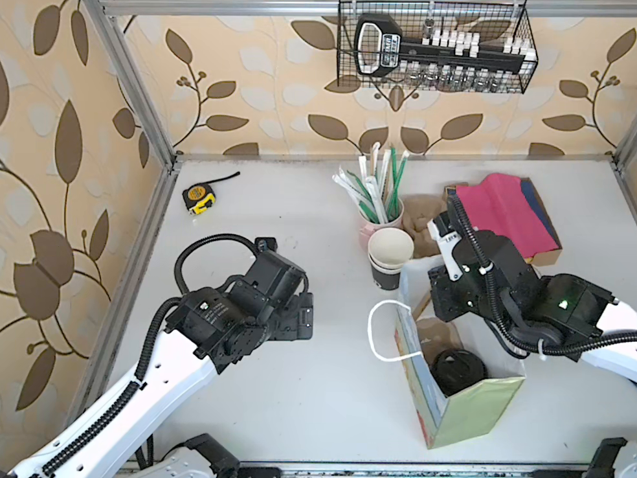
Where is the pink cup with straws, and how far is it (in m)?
(379, 205), 0.891 m
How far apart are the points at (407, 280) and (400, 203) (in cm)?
31.4
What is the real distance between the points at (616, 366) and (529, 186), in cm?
67.0
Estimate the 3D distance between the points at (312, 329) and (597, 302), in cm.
39.1
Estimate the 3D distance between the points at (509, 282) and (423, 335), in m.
0.418
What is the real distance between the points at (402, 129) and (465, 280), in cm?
70.1
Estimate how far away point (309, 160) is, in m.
1.226
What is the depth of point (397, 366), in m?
0.848
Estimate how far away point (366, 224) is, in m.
0.967
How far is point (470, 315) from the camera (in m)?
0.614
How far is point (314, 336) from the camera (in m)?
0.710
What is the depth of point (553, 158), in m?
1.260
